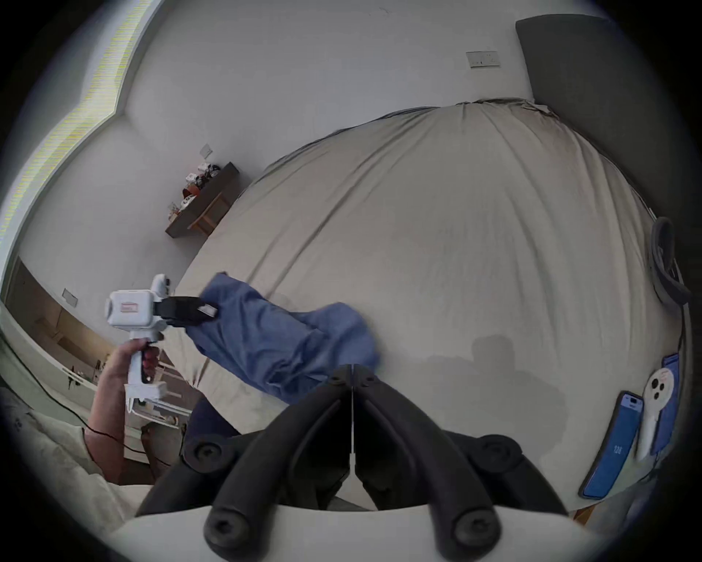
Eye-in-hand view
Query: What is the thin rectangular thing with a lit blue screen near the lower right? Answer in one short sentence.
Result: It is a smartphone.
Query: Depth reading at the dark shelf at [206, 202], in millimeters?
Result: 1350 mm
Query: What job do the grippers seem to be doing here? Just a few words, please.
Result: Handling or folding a blue cloth
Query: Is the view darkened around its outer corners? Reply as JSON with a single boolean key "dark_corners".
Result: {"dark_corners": true}
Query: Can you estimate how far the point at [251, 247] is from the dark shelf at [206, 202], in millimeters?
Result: 1180 mm
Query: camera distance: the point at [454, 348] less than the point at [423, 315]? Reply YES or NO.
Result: YES
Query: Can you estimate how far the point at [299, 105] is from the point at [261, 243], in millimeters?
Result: 1084 mm
